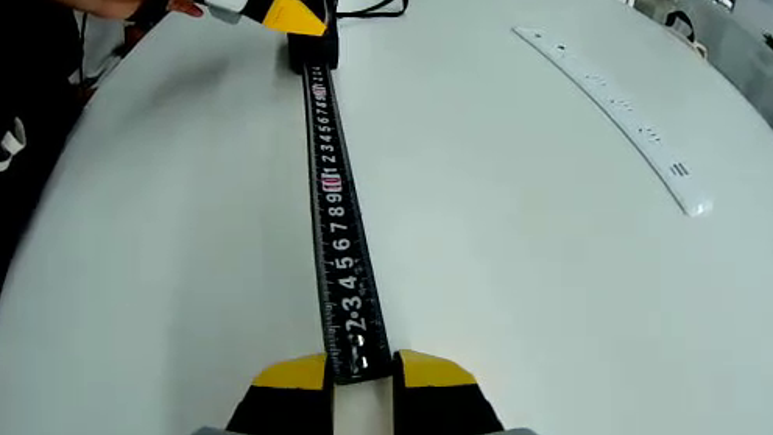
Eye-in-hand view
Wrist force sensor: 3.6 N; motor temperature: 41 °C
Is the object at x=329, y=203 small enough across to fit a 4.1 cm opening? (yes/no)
yes
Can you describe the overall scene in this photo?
A black measuring tape with white and pink numbers is stretched across a white table, with its near end between two yellow-tipped black gripper fingers. Another yellow and black tool is at the far end, near a person's hand. A white strip with dark markings lies to the right, and some clutter is visible beyond the table.
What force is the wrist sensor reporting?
The wrist force sensor reports 3.6 N.
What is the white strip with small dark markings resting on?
The white table
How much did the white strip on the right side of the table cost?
The photo can't tell us what the white strip cost.
